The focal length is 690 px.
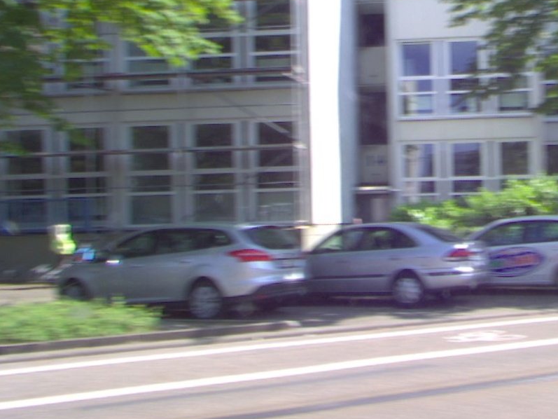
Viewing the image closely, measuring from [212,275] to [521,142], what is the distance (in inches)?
687

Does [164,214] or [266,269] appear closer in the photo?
[266,269]

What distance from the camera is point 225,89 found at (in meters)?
20.1

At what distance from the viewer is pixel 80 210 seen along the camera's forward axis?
2154 centimetres

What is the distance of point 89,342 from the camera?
9.04 m

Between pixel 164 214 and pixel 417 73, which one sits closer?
pixel 164 214

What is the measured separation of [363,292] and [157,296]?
3302 mm

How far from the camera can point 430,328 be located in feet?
30.7

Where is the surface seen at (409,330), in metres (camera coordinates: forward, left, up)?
(9.27, -1.78, -1.59)

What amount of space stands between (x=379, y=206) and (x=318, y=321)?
16.7 meters

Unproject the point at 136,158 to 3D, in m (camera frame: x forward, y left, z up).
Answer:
(21.42, 4.03, 1.43)

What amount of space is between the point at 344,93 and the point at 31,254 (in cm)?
1104

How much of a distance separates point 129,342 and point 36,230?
11.5m

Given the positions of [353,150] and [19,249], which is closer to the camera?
[19,249]

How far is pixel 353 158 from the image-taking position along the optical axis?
25963mm

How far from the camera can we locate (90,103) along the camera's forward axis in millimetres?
20391

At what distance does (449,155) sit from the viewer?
2527 centimetres

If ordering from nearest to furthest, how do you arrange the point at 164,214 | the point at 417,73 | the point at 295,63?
the point at 295,63, the point at 164,214, the point at 417,73

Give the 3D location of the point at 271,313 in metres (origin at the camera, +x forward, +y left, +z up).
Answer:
(11.60, 0.08, -1.65)

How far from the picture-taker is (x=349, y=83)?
998 inches

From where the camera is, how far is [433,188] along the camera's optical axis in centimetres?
2545

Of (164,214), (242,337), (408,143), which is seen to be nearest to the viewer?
(242,337)

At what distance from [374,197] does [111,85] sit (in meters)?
10.6
